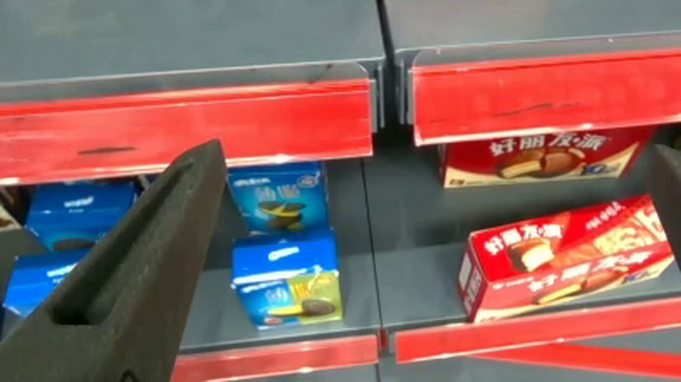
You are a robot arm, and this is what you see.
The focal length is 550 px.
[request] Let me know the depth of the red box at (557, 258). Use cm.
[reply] 57 centimetres
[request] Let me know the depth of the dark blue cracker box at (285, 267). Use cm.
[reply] 53 centimetres
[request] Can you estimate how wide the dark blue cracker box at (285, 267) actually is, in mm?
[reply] 99 millimetres
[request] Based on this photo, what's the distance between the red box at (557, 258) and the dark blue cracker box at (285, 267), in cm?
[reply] 28 centimetres
